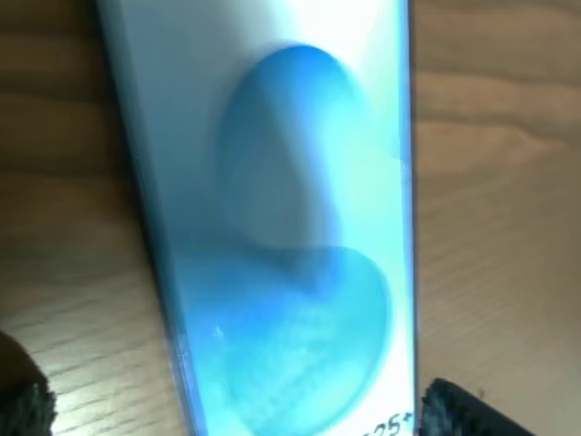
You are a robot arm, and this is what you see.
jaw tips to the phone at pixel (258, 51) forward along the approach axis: 2.9 cm.
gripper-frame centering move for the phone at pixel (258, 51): Right 0.5 cm, up 6.3 cm.
